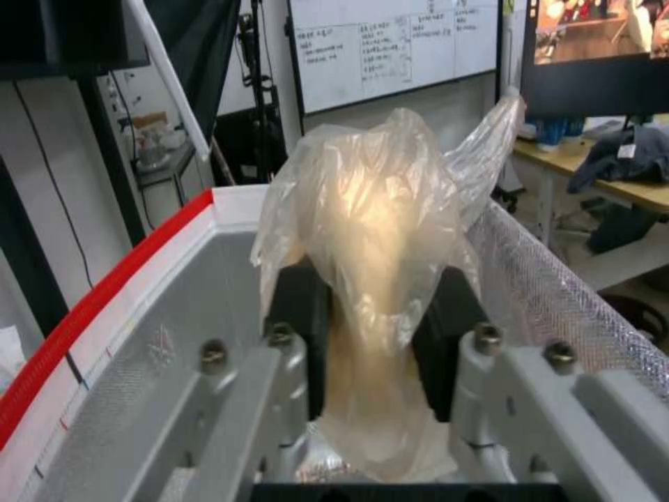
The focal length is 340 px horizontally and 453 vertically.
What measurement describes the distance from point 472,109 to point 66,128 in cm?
277.2

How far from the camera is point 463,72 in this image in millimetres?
2448

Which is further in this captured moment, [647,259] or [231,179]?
[231,179]

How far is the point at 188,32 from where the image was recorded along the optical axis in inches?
39.15

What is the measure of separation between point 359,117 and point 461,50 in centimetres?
79.8

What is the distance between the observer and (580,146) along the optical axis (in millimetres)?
1186

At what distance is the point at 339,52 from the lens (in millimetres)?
2152

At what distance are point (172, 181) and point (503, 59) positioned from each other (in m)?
2.347

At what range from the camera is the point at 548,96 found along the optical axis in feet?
3.144

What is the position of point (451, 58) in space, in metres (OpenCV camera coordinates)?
(0.836, -1.032, 2.389)

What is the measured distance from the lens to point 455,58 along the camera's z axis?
239.1 cm

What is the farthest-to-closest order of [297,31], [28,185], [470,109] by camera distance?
[470,109], [297,31], [28,185]

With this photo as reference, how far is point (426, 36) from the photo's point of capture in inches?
89.82

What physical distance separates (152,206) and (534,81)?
59.51 inches

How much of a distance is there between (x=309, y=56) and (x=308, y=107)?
230 mm

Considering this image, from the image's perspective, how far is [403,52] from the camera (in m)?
2.266

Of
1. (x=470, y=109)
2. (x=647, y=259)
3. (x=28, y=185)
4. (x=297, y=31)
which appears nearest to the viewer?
(x=28, y=185)

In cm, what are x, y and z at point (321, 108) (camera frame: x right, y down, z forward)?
(-8.7, -71.6, 224.5)

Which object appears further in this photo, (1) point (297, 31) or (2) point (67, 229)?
(1) point (297, 31)

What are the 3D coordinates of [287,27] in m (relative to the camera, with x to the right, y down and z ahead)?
(-0.291, -1.039, 2.072)

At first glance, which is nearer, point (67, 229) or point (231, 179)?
point (67, 229)

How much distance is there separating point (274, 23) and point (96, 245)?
1555mm

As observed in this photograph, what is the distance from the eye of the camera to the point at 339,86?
7.302ft
